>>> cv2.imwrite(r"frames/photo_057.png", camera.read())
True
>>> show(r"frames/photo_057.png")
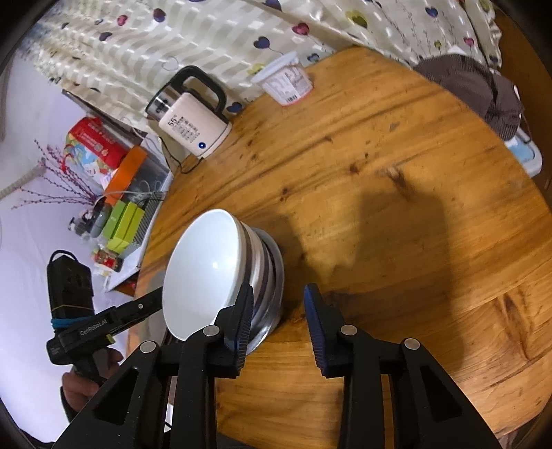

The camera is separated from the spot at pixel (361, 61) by 307 mm.
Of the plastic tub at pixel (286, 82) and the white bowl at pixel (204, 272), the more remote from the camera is the plastic tub.
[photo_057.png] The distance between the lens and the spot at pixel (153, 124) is 571 mm.
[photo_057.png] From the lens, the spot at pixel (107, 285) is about 882 mm away.
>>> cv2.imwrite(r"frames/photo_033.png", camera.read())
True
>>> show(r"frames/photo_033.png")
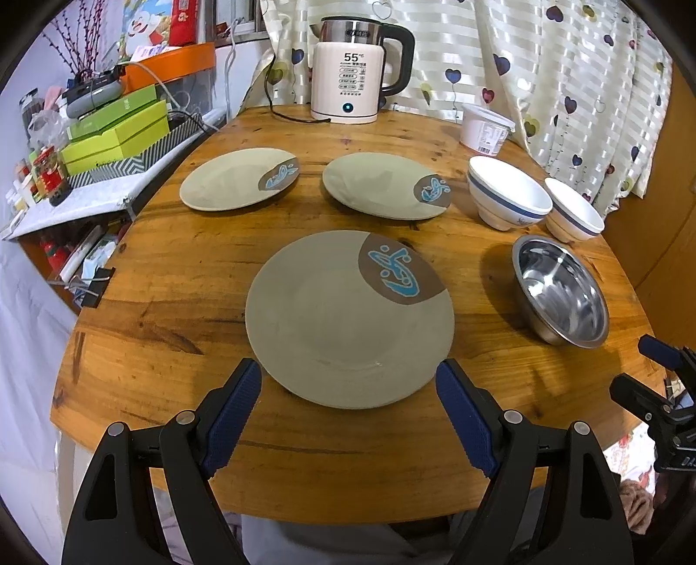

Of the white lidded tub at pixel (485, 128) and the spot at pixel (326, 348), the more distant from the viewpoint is the white lidded tub at pixel (485, 128).
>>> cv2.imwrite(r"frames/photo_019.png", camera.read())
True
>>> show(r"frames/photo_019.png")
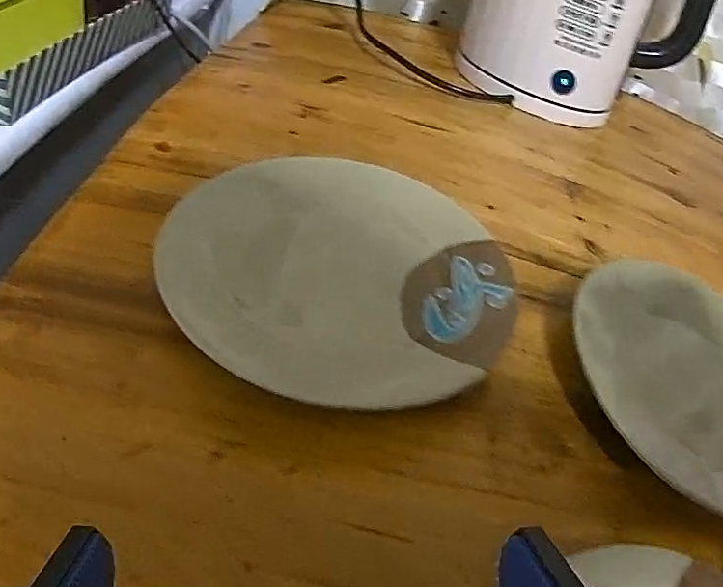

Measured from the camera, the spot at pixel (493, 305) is 240 mm away.
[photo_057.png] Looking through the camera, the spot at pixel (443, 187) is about 132 mm away.
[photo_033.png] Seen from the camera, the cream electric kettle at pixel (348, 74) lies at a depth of 373 mm.
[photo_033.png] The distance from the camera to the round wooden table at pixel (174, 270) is 209 mm.
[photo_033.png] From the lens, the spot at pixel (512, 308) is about 209 mm away.
